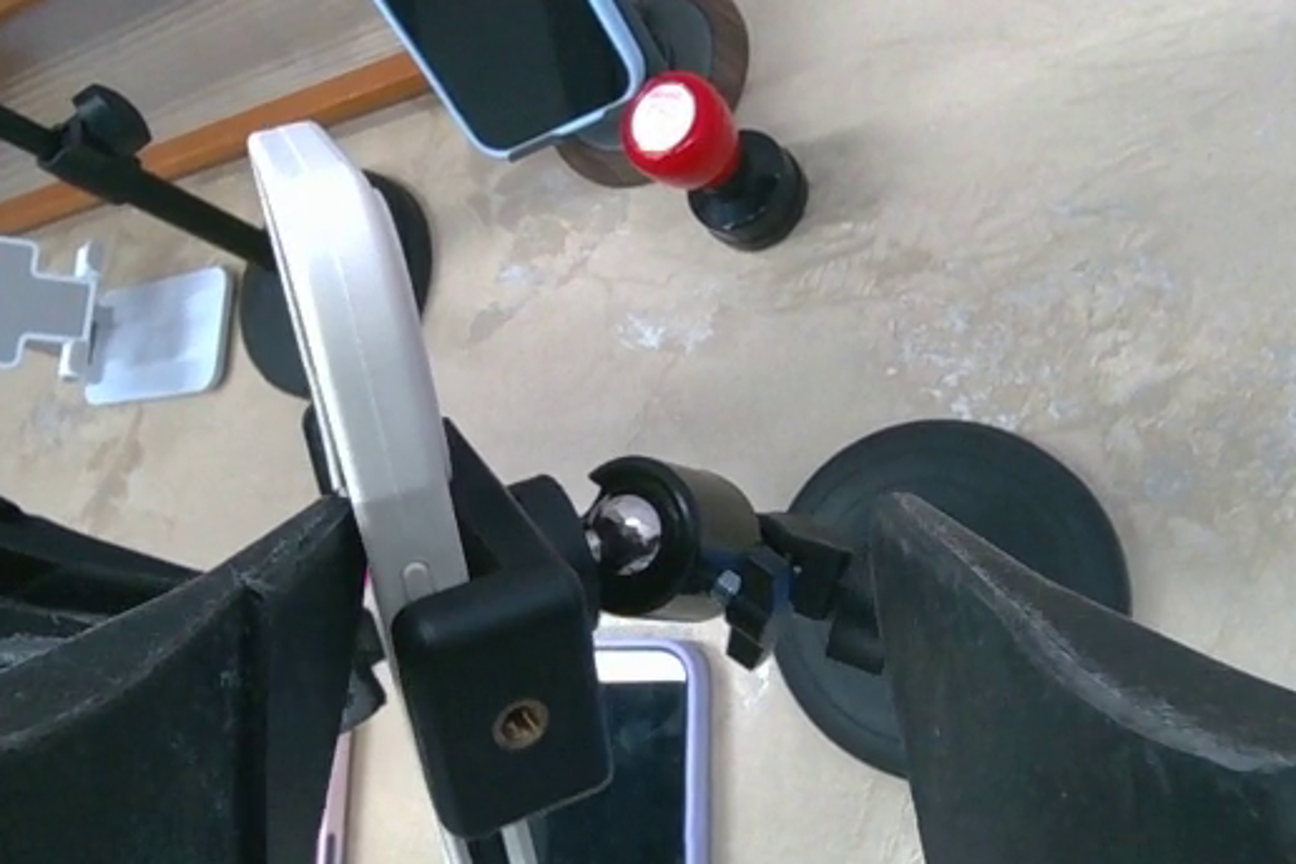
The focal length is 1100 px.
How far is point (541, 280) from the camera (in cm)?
46.0
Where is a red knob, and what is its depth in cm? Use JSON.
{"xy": [679, 136], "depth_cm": 34.8}
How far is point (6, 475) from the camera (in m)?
0.64
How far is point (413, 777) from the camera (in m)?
0.44
